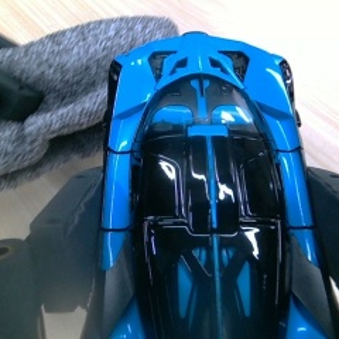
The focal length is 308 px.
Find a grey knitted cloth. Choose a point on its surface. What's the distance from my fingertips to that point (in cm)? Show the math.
Where the fingertips would meet: pixel (200, 192), depth ≈ 11.2 cm
Grey knitted cloth: pixel (61, 85), depth ≈ 15.6 cm
Ahead = object depth - fingertip depth = 15.6 - 11.2 = 4.4 cm
Right of the fingertips ≈ -6.7 cm
Down from the fingertips ≈ -5.1 cm
Total distance = √(ahead² + right² + down²) = √(4.4² + (-6.7)² + (-5.1)²) = 9.5 cm
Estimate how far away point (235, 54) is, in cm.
9.9
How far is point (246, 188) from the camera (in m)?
0.08
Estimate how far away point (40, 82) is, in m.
0.15
